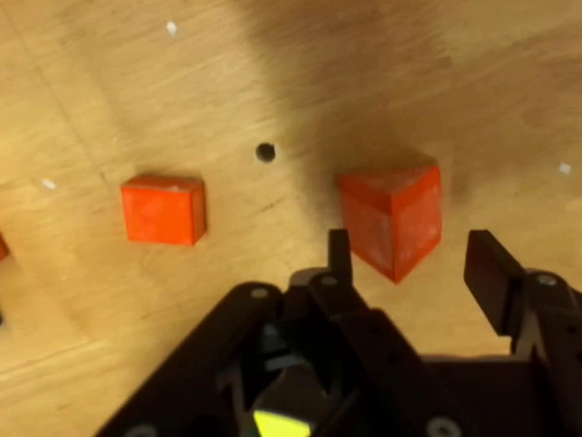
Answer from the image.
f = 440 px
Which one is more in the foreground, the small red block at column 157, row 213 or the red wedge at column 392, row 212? The red wedge.
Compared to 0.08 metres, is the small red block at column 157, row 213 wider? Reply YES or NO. NO.
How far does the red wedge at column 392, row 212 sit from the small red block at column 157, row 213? 10.7 centimetres.
